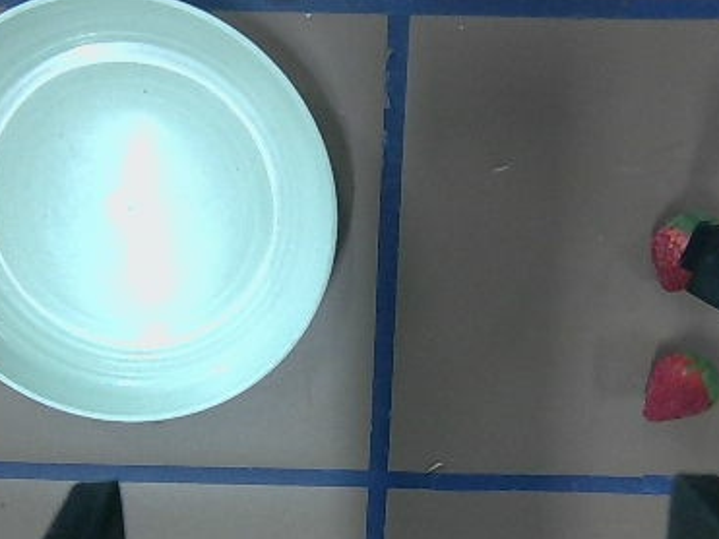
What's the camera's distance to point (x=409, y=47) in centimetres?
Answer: about 41.0 centimetres
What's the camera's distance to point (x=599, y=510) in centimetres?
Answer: about 48.0 centimetres
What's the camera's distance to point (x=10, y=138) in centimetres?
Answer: about 41.1 centimetres
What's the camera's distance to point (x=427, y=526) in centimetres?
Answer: about 48.1 centimetres
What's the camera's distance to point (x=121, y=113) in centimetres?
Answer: about 41.0 centimetres
